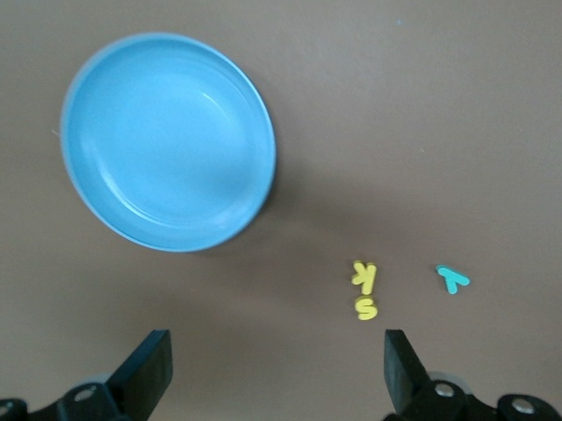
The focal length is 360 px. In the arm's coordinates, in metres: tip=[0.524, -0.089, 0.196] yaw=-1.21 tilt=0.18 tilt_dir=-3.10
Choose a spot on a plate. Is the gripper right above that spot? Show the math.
Plate: at (168, 142)
Going straight down, the gripper lands at: (302, 208)
Offset right in the picture ≈ -0.129 m
Offset up in the picture ≈ 0.070 m
Picture right, in the arm's axes = (cos(yaw), sin(yaw)) = (cos(-1.21), sin(-1.21)) = (0.353, -0.936)
Picture up, in the arm's axes = (-sin(yaw), cos(yaw)) = (0.936, 0.353)
Move = offset right × picture right + offset up × picture up = -0.129 × (0.353, -0.936) + 0.070 × (0.936, 0.353) = (0.020, 0.145) m
Goal = tip + move = (0.524, -0.089) + (0.020, 0.145) = (0.544, 0.056) m
Length of the move = √(0.020² + 0.145²) = 0.146 m
Lined up (within 0.02 m)? 0.146 ≥ 0.02, so no
